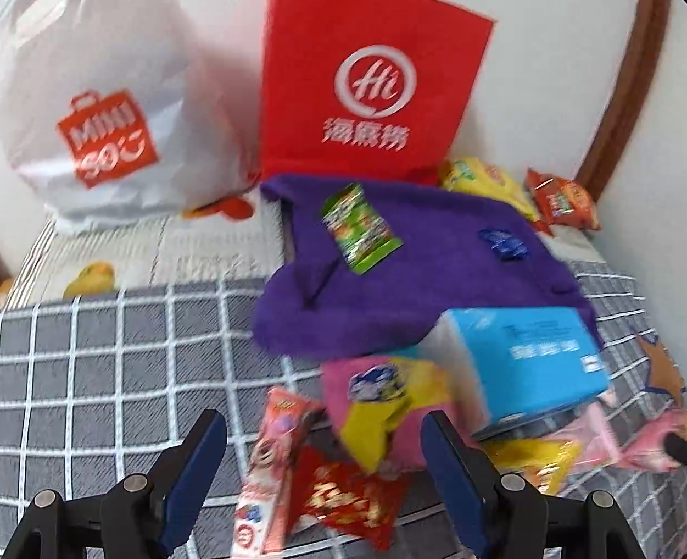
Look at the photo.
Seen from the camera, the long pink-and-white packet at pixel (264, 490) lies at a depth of six inches.
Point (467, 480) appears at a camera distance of three inches.
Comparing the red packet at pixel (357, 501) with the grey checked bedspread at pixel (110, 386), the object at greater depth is the grey checked bedspread.
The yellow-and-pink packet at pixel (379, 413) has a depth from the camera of six inches.
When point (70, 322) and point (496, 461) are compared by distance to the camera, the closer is point (496, 461).
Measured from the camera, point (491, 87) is eighteen inches away.
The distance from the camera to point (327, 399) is eight inches.
